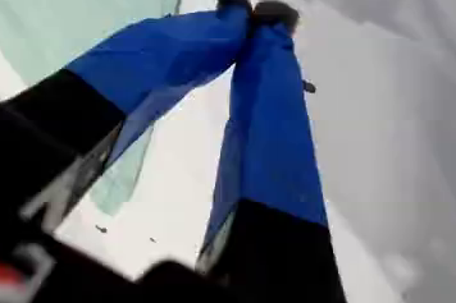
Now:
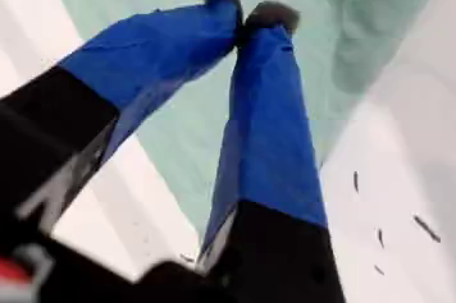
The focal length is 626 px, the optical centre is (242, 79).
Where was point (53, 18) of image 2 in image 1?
out of view
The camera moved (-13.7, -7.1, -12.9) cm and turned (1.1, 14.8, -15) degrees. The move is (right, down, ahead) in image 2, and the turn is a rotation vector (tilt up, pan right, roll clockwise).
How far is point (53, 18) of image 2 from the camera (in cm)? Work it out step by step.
In image 1: out of view, so can't triangulate
Depth ~ 51.2 cm
